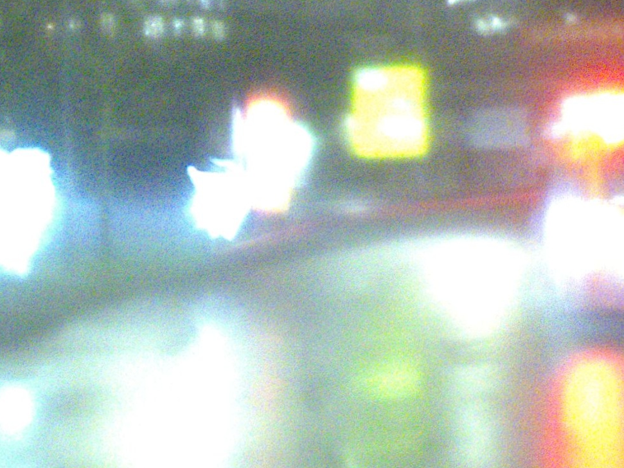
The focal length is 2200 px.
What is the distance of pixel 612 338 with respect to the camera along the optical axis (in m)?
28.6

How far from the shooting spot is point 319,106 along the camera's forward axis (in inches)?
3037

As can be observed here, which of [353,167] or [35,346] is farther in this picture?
[353,167]

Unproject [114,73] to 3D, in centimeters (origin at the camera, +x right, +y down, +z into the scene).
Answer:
(-437, -352, 4862)

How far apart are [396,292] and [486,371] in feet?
13.5

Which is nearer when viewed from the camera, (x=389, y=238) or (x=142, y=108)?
(x=142, y=108)

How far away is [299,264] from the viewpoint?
7729 cm

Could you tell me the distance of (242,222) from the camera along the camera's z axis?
76813mm

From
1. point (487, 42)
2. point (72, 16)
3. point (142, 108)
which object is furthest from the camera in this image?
point (487, 42)

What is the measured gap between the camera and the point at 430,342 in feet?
252

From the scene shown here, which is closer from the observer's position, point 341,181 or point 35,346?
point 35,346

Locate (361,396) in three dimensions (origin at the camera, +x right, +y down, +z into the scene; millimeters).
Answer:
(1723, 5652, 77206)

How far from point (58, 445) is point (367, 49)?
63791mm

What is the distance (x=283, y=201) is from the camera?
2709 inches

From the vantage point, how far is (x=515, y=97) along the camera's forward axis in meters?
76.6

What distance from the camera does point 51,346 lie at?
24673 millimetres

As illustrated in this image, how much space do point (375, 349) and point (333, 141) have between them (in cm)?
738

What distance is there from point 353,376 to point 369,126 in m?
8.70

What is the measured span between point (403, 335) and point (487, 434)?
4.45m

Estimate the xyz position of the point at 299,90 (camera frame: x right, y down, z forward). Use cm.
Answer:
(-44, -497, 7708)

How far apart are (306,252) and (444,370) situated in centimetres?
631

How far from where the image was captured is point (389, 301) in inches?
3037

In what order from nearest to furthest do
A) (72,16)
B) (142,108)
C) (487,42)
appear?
(72,16) → (142,108) → (487,42)
